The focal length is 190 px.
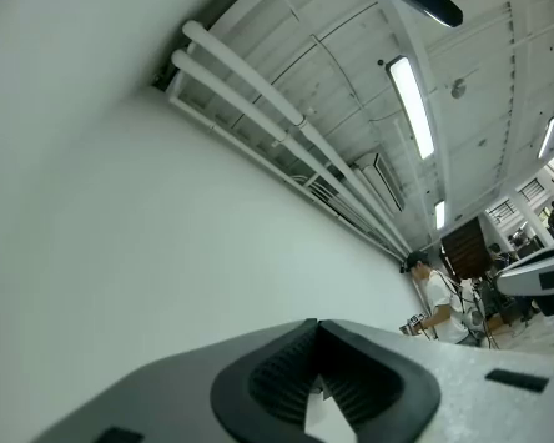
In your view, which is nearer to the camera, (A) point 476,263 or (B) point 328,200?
(B) point 328,200

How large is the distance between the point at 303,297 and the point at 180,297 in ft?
2.144

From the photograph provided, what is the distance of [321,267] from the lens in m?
1.326

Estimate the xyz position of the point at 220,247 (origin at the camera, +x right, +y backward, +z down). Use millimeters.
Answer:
(-248, -822, 112)

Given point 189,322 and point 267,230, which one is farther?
point 267,230

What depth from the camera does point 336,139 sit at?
5.735 feet

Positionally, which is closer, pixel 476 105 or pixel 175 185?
pixel 175 185

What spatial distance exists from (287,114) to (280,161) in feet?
2.362

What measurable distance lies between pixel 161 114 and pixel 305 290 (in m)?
1.336

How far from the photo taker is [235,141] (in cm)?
126.8

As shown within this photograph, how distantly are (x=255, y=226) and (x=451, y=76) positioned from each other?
2.421 m

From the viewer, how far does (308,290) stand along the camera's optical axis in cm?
106.9

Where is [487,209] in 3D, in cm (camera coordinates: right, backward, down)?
(552.7, -313.9, -42.0)

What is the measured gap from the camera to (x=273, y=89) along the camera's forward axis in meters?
1.037

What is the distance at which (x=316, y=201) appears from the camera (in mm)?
1873

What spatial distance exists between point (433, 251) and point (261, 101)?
6235 millimetres

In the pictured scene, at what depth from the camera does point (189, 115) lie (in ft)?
3.947

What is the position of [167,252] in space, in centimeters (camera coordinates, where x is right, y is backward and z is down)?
(-38.7, -64.0, 10.5)

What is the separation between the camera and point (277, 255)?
1.068 metres

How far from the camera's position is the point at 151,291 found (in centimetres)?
52.7

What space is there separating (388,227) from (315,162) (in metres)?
2.035

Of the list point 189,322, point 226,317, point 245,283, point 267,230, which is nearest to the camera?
point 189,322

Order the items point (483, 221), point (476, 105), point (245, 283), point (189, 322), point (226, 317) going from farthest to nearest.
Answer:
point (483, 221) → point (476, 105) → point (245, 283) → point (226, 317) → point (189, 322)
